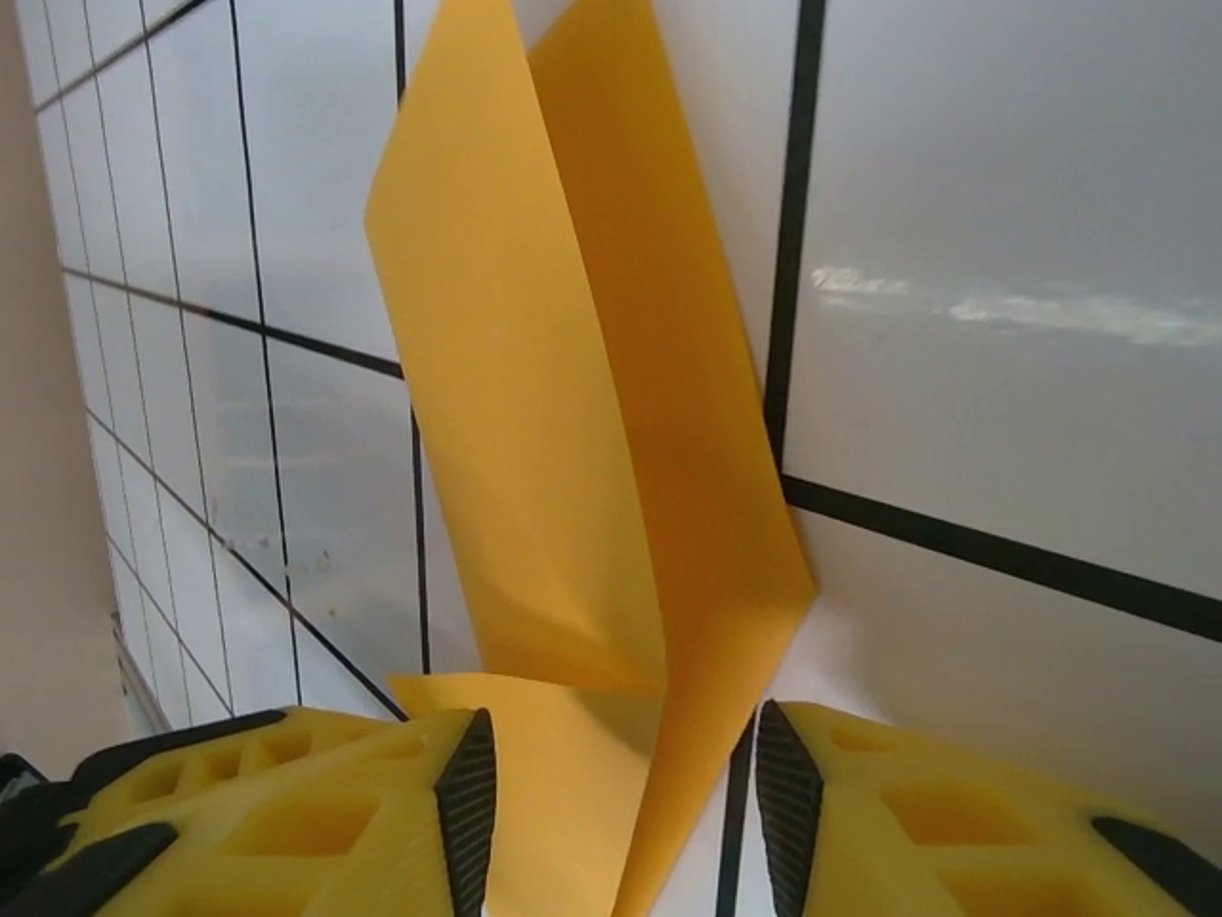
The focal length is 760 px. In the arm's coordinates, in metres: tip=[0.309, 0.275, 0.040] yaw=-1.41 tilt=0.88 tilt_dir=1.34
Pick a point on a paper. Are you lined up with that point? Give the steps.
Paper: at (669, 533)
Going straight down, the gripper lands at: (748, 684)
Error right in the image ≈ -0.015 m
Error up in the image ≈ 0.021 m
Image right, in the arm's axes = (cos(yaw), sin(yaw)) = (cos(-1.41), sin(-1.41)) = (0.160, -0.987)
Image up, in the arm's axes = (-sin(yaw), cos(yaw)) = (0.987, 0.160)
Move = error right * image right + error up * image up = -0.015 * (0.160, -0.987) + 0.021 * (0.987, 0.160) = (0.018, 0.018) m
New position = tip + move = (0.309, 0.275) + (0.018, 0.018) = (0.327, 0.293) m
Length of the move = sqrt(0.018^2 + 0.018^2) = 0.025 m
Lined up (within 0.02 m)? 0.025 >= 0.02, so no
